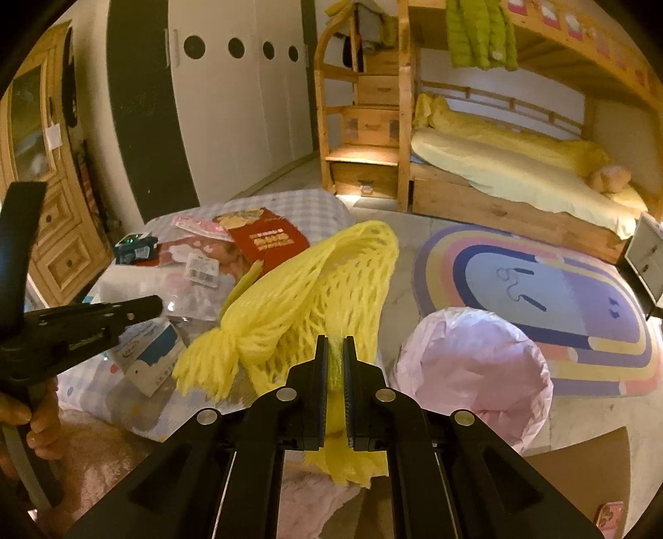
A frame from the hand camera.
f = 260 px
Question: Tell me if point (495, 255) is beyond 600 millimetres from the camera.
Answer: yes

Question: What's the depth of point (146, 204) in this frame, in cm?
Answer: around 94.0 centimetres

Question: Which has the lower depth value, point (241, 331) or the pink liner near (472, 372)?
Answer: point (241, 331)

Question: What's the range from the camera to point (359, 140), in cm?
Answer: around 145.6 centimetres

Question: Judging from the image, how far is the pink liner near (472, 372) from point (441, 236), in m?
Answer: around 0.796 metres

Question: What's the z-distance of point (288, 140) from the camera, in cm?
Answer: around 192.4 centimetres

